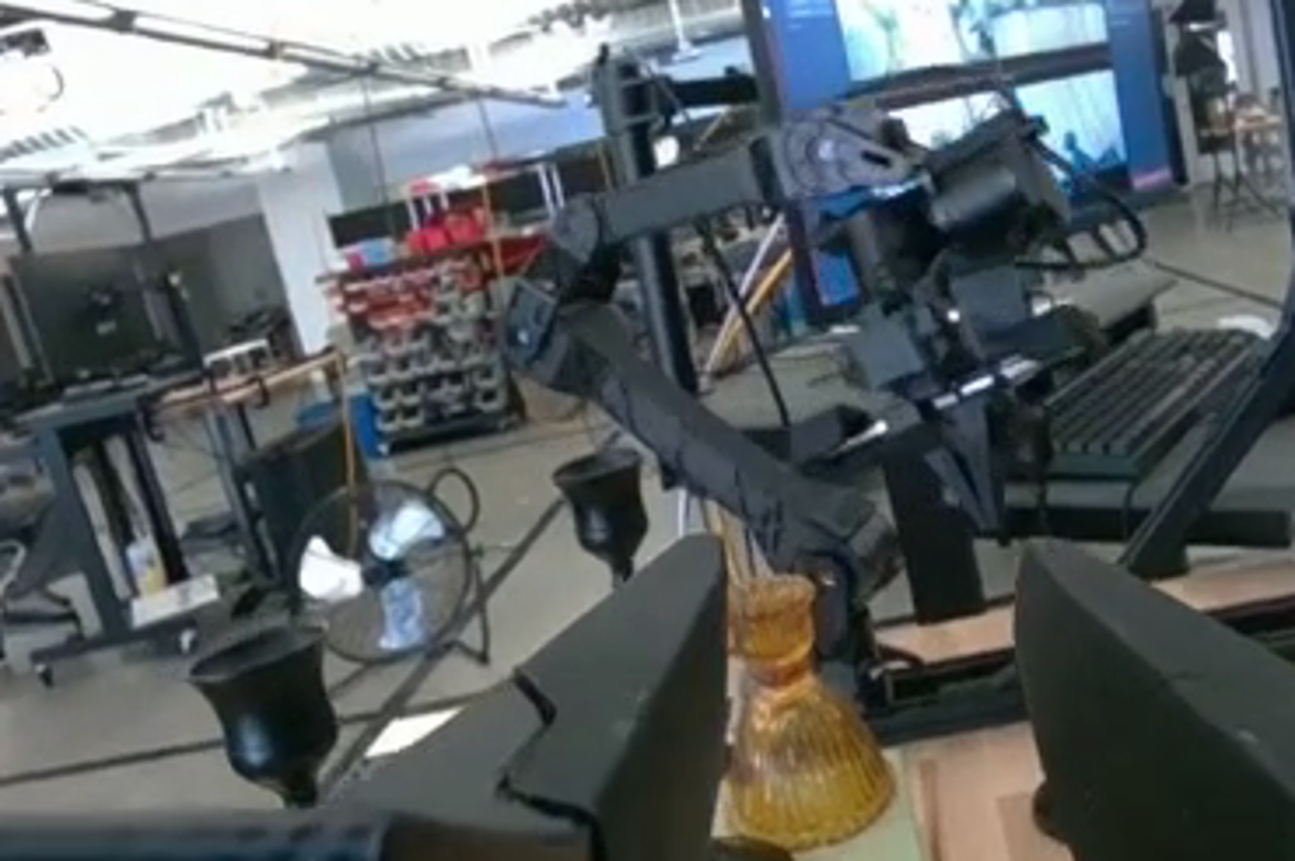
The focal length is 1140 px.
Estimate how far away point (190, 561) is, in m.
4.030
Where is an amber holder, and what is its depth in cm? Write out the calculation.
Pixel: (782, 726)
Edges: (808, 579), (808, 848)
Size in pixels = 848 - 579 = 269 px
True size ~ 10.0 cm
Distance = focal length * true size / size in pixels = 1140 * 10.0 / 269 = 42.4 cm
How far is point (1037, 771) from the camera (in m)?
0.686
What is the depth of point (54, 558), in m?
3.915
